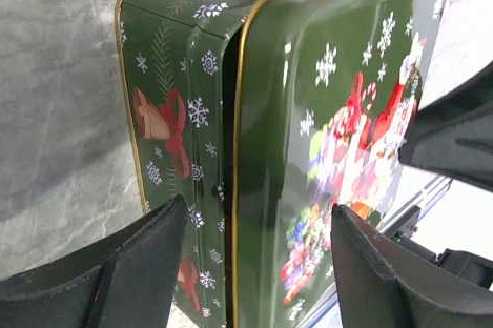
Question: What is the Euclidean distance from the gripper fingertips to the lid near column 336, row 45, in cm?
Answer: 6 centimetres.

